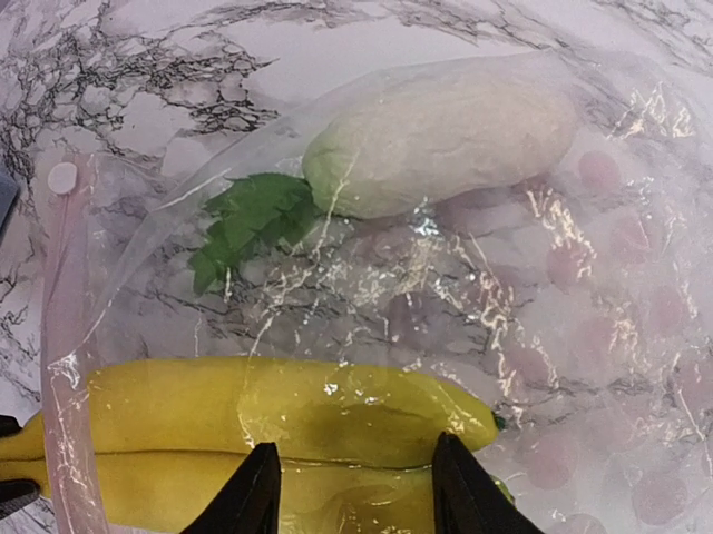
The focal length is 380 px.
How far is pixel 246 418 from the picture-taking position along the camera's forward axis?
10.2 cm

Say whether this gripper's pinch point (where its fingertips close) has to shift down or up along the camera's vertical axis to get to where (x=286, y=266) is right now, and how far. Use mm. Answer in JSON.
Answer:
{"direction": "up", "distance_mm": 50}

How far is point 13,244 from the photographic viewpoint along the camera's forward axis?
0.662 feet

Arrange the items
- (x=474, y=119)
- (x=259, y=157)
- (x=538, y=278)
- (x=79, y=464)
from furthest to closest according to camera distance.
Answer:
(x=259, y=157) → (x=538, y=278) → (x=474, y=119) → (x=79, y=464)

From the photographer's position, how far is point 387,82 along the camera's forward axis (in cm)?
19.2

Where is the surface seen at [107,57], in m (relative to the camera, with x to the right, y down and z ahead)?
(-0.186, -0.160, 0.227)

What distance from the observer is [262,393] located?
0.10 meters

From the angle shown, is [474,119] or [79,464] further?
[474,119]

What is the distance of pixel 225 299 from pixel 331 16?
183mm

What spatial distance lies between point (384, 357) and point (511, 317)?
0.06 m

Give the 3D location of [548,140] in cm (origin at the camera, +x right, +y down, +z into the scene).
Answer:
(8.1, -5.0, 13.5)

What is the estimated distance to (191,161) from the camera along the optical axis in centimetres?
19.5

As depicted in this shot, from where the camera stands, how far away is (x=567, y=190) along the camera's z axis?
0.17 metres

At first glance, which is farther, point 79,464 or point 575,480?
point 575,480

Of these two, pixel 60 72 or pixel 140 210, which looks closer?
pixel 140 210

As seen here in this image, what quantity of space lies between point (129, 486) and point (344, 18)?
261 mm

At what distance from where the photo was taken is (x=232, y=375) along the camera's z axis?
0.351 feet

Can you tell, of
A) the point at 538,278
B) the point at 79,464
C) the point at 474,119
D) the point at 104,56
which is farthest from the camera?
the point at 104,56

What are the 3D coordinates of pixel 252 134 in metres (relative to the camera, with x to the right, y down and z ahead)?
(-0.051, -0.070, 0.194)

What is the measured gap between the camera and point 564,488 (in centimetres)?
14.2

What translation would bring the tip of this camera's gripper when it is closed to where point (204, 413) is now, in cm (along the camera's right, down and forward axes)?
(-4.5, -0.7, 0.9)

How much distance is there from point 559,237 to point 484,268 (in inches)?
1.70

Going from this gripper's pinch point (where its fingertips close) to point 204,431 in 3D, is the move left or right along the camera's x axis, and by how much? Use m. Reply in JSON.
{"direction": "left", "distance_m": 0.045}

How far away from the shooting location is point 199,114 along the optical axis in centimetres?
20.2

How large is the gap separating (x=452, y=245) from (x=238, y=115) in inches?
5.30

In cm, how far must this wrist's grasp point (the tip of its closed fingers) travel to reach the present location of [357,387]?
1.9
